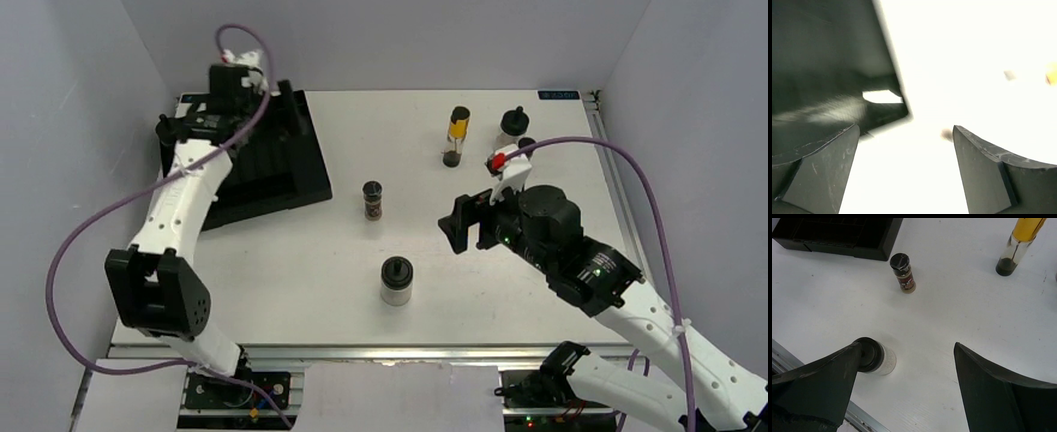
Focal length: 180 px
Does the pale jar @ [876, 357] lie on the left-hand or right-hand side of the gripper?
1: left
2: right

1

Report the distance the pale jar @ [876, 357] lies ahead of the fingertips along the gripper's heading.
1: 0.035 m
2: 0.261 m
3: 0.133 m
4: 0.068 m

4

